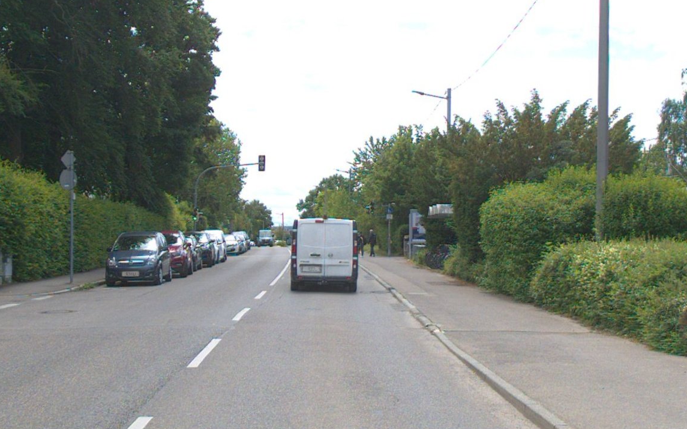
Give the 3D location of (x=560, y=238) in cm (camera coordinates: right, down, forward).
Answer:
(511, 53, 2279)

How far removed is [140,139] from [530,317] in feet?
113

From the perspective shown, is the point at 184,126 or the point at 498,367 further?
the point at 184,126

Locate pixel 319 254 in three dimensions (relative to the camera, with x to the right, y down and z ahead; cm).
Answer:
(-63, 101, 2561)

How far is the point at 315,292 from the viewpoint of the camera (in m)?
26.3

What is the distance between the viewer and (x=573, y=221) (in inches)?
912

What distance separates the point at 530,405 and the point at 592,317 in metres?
9.56

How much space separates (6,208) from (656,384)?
20.1m

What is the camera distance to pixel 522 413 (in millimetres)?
8553

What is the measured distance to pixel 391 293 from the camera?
87.1 feet

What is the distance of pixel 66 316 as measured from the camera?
1857cm

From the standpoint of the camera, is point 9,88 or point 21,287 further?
point 9,88

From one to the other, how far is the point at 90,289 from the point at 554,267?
14129 millimetres

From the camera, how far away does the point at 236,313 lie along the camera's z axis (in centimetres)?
1865

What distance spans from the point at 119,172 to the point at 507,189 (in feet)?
82.6

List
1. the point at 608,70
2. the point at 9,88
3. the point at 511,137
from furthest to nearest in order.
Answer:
the point at 9,88 → the point at 511,137 → the point at 608,70

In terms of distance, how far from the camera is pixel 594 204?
77.5ft

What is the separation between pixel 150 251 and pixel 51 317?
450 inches

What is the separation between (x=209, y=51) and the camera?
54.1 m

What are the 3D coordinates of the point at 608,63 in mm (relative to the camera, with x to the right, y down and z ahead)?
(6202, -3360, 22711)

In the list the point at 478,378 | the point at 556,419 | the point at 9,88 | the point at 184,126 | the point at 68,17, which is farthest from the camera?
the point at 184,126

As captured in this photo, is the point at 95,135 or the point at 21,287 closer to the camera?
the point at 21,287

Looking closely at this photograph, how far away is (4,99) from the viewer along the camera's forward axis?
40.9 m
